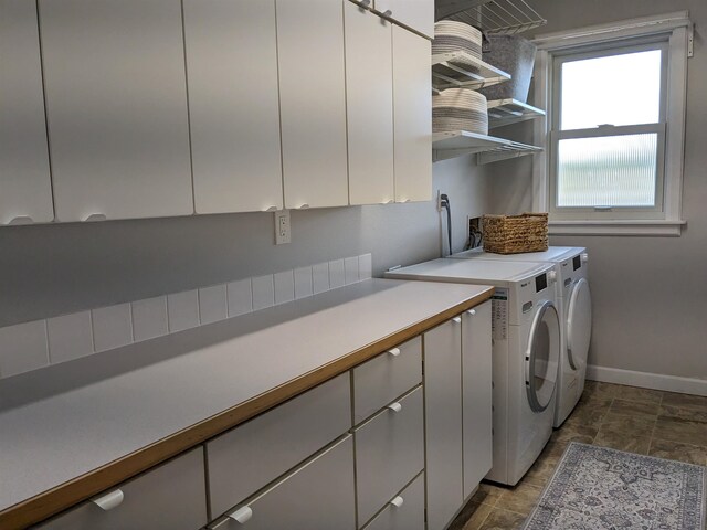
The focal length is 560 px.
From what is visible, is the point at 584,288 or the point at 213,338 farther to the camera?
the point at 584,288

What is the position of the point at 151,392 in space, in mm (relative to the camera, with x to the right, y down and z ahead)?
(-404, 256, 1133)

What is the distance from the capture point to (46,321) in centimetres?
132

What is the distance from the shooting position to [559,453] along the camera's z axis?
2729 mm

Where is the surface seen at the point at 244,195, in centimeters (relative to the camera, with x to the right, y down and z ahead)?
(-27, -17, 143)

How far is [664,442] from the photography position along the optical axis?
9.22 feet

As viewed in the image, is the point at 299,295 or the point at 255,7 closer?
the point at 255,7

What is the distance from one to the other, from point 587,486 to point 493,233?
1.36 m

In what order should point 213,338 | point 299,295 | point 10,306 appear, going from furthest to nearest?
point 299,295 → point 213,338 → point 10,306

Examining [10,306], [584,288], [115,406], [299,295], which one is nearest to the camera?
[115,406]

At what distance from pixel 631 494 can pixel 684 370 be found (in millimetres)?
1427

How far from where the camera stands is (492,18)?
346 cm

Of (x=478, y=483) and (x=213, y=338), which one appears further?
(x=478, y=483)

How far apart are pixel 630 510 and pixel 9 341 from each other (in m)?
2.25

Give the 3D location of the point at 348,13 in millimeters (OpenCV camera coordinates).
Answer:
(-16, -785, 1765)

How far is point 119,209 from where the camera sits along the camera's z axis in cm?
114

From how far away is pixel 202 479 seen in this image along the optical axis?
1.00 m

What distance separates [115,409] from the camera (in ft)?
3.44

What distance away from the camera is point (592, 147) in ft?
12.0

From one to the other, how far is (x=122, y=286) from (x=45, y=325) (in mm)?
219

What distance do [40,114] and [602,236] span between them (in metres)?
3.37

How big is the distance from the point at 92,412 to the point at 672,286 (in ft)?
11.1

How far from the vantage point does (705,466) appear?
8.40 feet
